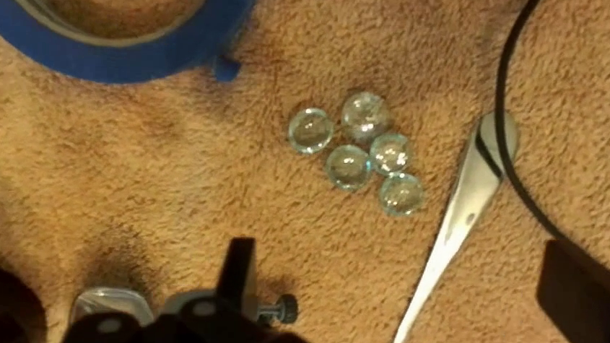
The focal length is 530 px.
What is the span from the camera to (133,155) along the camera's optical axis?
0.22 meters

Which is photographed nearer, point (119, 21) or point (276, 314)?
point (119, 21)

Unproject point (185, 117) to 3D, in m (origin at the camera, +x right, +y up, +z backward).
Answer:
(-0.049, 0.022, -0.218)

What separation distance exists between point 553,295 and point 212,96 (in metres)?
0.14

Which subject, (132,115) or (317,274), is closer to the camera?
(132,115)

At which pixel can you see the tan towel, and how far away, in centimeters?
[190, 177], 22.2 centimeters

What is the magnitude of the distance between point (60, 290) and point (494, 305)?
0.649 ft

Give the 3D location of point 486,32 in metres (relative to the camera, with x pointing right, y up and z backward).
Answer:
(0.074, 0.056, -0.220)

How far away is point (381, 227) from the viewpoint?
9.26 inches

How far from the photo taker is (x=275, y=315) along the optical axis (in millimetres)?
237

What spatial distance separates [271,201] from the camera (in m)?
0.23

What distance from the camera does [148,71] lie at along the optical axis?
0.631 ft

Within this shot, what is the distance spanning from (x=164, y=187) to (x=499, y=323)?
16.7 cm

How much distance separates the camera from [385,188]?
0.750 ft

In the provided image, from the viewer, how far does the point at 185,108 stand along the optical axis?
0.22 m

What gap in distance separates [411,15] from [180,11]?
9.1 cm

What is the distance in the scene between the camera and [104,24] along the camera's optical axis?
0.21 metres
